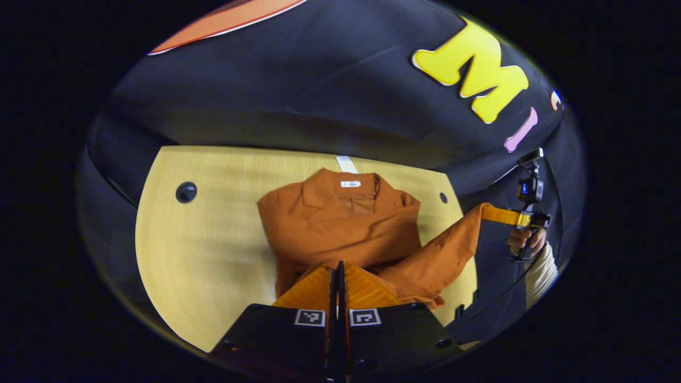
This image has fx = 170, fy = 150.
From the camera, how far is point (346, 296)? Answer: 8.9 cm
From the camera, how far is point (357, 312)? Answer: 6.7 cm
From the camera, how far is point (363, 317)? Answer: 6.2 cm
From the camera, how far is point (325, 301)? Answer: 8.2 cm
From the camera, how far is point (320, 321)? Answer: 5.8 cm
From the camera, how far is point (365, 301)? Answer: 8.2 cm
